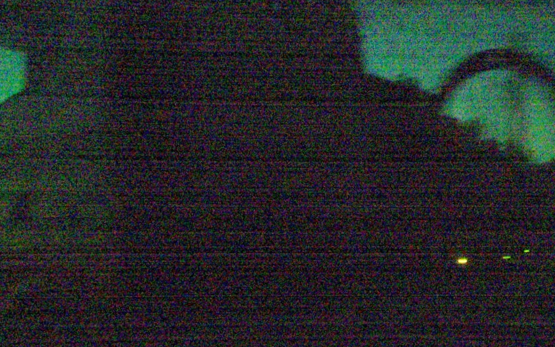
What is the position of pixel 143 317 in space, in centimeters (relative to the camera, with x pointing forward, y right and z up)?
(321, -67, -71)

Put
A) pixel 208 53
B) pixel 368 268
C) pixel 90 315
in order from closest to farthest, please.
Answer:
pixel 208 53 < pixel 90 315 < pixel 368 268

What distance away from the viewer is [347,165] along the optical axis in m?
4.04

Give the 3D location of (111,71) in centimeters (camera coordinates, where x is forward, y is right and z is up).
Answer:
(369, -90, 54)

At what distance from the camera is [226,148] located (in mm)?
3159

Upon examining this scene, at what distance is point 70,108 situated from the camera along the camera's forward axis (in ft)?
12.7

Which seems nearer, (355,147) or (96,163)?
(96,163)

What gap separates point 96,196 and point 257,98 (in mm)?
1044

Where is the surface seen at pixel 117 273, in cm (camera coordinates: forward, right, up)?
(342, -84, -52)

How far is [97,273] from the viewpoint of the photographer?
355 centimetres

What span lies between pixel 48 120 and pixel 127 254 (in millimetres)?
1048

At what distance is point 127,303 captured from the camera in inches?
131

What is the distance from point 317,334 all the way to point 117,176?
1.39 m

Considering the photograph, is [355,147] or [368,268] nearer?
[355,147]

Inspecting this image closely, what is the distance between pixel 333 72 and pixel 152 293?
1765 mm

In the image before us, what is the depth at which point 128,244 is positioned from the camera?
341cm

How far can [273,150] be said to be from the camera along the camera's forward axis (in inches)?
137

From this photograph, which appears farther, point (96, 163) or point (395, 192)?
point (395, 192)

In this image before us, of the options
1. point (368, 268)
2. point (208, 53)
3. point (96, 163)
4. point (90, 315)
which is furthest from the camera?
point (368, 268)

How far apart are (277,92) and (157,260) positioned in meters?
1.10

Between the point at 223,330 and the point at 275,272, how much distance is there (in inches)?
19.7

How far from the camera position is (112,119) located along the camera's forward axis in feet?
11.8

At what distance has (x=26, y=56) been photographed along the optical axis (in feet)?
13.8
